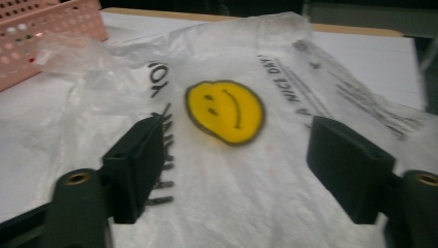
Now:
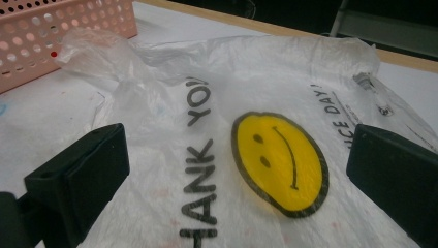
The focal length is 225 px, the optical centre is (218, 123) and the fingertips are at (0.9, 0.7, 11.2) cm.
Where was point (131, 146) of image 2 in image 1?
[102, 116]
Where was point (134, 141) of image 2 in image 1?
[105, 112]
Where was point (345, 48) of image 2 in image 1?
[283, 21]
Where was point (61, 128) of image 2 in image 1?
[43, 115]
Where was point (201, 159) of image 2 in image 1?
[162, 118]
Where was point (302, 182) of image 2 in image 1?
[244, 123]
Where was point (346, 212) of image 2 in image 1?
[277, 137]
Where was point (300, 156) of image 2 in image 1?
[244, 106]
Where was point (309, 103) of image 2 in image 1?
[255, 69]
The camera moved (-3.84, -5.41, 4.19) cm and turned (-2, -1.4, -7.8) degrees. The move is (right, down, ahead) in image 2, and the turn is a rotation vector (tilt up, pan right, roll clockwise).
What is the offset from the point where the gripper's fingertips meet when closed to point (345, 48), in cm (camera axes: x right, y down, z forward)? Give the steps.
Match in image 1: (283, 21)
Lens distortion: small
Corrected for the turn = (283, 21) rotated by (2, 1.4, 7.8) degrees = (304, 21)
Parallax in x = 304 - 345 = -41 px
Pixels from centre = 304 - 218 = 86 px
Depth = (focal length · move right - pixels from centre · move ahead) / parallax = (225 · (-3.84) - 86 · 4.19) / (-41) = (-864 - 360.34) / (-41) = -1224.34 / (-41) = 29.9 cm
Right of the camera ≈ 17.1 cm
Down from the camera ≈ -10.1 cm
Offset = (right, down, depth) - fingertips = (17.1, -10.1, 29.9) - (0.9, 0.7, 11.2) = (16.2, -10.8, 18.7) cm
Between the fingers? no
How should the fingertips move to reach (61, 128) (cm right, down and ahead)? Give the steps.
Match in image 1: (43, 115)
Lens distortion: small
Corrected for the turn = (43, 115) rotated by (2, 1.4, 7.8) degrees = (54, 84)
Parallax in y = 84 - 128 = -44 px
Pixels from centre = 84 - 123 = -39 px
Depth = (focal length · move down - pixels from centre · move ahead) / parallax = (225 · (-5.41) - (-39) · 4.19) / (-44) = (-1217.25 - (-163.41)) / (-44) = -1053.84 / (-44) = 24.0 cm
Right of the camera ≈ -16.9 cm
Down from the camera ≈ 0.5 cm
Offset = (right, down, depth) - fingertips = (-16.9, 0.5, 24.0) - (0.9, 0.7, 11.2) = (-17.8, -0.2, 12.8) cm
Between the fingers? no
